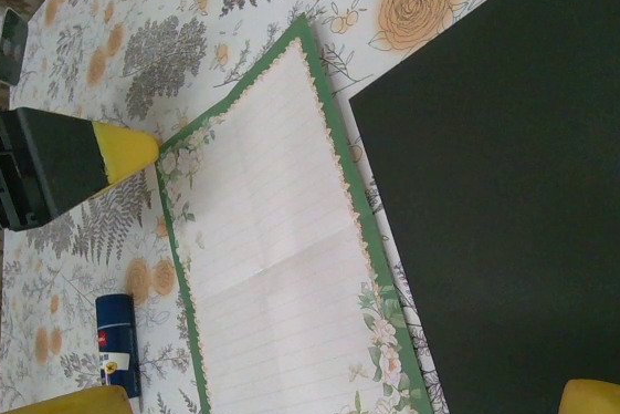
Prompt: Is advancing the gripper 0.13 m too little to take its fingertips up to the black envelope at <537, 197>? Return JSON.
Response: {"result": false}

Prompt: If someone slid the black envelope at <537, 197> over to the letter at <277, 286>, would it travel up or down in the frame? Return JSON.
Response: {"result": "down"}

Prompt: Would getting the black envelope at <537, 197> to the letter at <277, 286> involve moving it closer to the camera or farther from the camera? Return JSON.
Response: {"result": "farther"}

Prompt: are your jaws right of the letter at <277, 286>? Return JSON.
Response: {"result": true}

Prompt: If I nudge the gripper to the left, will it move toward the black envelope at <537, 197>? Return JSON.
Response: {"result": false}

